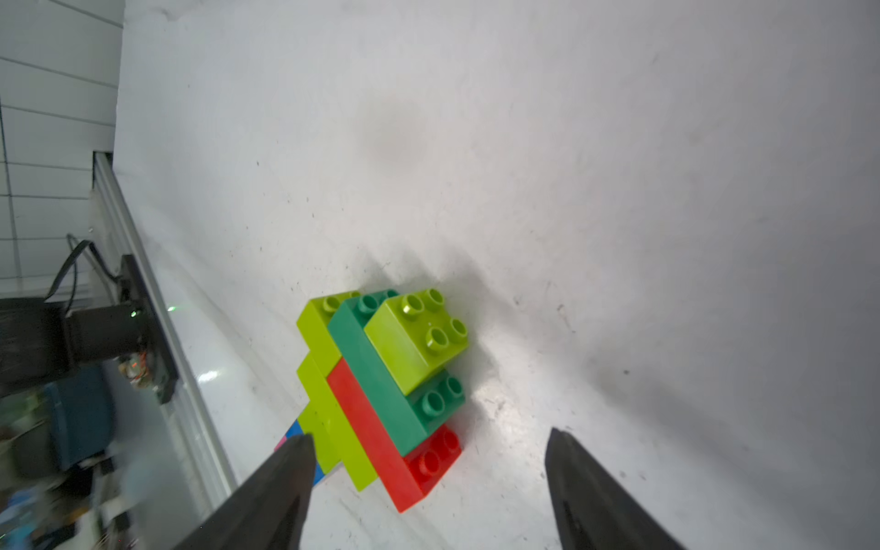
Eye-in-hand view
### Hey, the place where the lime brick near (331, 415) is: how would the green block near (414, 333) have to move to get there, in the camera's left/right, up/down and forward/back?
41 mm to the left, 42 mm down and 29 mm forward

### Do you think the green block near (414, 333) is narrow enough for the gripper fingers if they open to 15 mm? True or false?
False

